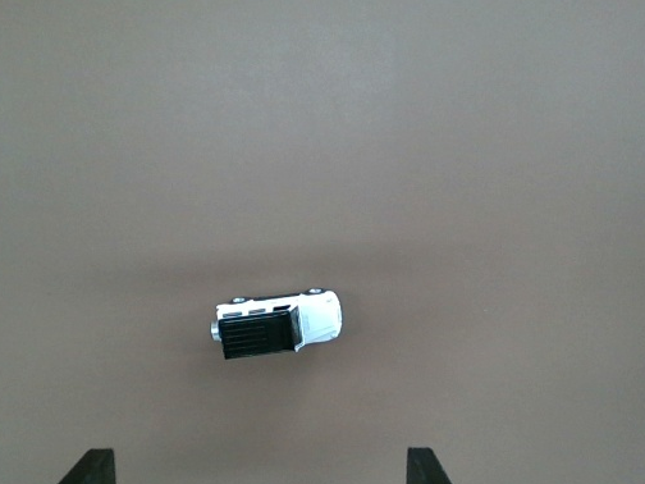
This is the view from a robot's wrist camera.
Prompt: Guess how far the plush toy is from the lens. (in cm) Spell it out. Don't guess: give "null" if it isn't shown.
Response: null

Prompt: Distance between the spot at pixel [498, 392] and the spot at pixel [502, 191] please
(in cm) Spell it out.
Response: Twenty-two centimetres

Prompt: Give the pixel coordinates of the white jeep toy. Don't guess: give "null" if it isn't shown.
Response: [278, 323]

